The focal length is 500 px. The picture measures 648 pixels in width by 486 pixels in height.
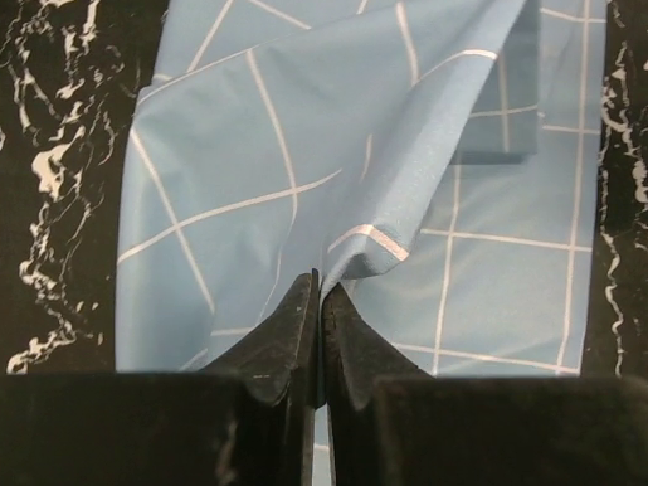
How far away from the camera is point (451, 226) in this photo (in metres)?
0.338

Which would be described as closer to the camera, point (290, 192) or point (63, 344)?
point (290, 192)

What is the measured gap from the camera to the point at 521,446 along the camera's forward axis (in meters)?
0.032

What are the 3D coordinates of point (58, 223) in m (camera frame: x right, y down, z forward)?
(-0.197, -0.015, 0.364)

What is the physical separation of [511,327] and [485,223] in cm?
7.2

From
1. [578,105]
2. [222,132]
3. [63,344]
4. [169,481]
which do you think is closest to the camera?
[169,481]

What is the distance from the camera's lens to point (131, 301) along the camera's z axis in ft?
0.999

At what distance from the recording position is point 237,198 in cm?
32.5

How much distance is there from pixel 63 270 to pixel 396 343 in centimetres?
24.6

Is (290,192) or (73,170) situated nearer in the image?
(290,192)

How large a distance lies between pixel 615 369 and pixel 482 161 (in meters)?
0.163

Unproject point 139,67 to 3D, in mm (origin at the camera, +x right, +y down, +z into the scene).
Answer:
(-140, -133, 368)

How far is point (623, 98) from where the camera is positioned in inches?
13.27

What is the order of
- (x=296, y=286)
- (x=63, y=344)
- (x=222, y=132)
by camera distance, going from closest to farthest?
(x=296, y=286)
(x=222, y=132)
(x=63, y=344)

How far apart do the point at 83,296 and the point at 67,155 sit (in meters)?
0.106

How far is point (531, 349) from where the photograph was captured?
327 mm

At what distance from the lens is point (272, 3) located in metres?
0.353

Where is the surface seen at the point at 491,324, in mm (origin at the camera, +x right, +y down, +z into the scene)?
(112, 54, 329)

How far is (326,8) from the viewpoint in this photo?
35.0cm

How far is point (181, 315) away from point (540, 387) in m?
0.304

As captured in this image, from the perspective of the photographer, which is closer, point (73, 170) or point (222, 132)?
point (222, 132)

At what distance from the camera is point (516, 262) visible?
0.332 metres

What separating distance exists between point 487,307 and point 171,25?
305 mm
